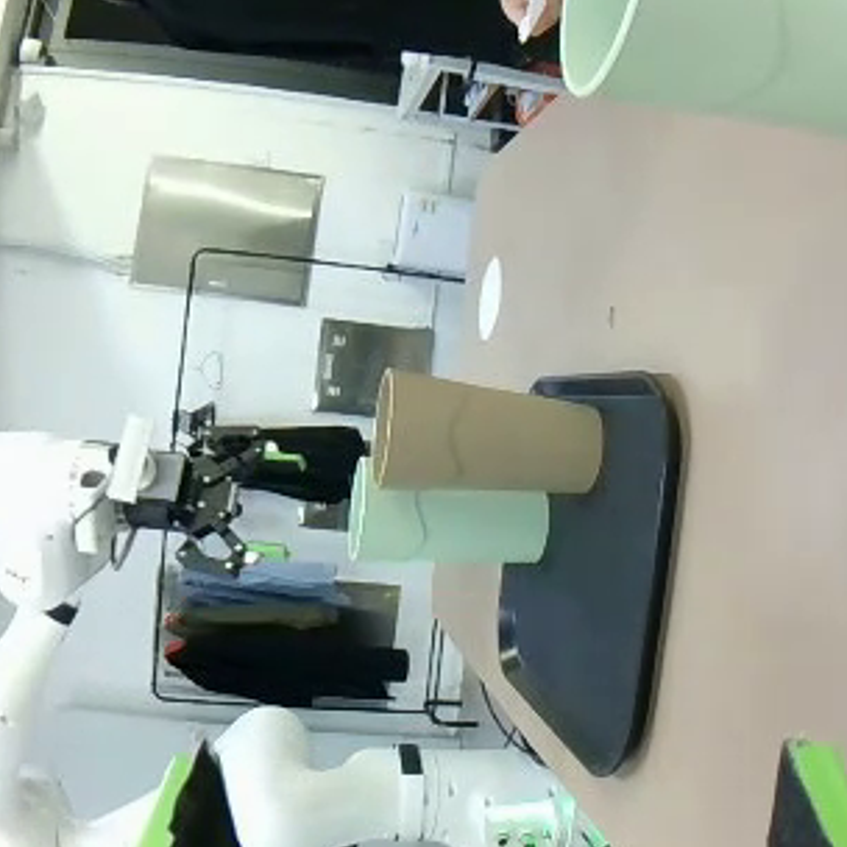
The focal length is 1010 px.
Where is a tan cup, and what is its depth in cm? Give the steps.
Pixel: (449, 436)
Edges: (378, 429), (600, 451)
Size in pixels = √((600 − 378)² + (451 − 429)²) = 223 px
Physical size ≈ 16.0 cm
Depth = focal length × physical size / size in pixels = 1010 × 16.0 / 223 = 72.5 cm
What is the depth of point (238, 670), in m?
4.238
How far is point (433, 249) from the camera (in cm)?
458.5
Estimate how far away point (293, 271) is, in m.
4.464
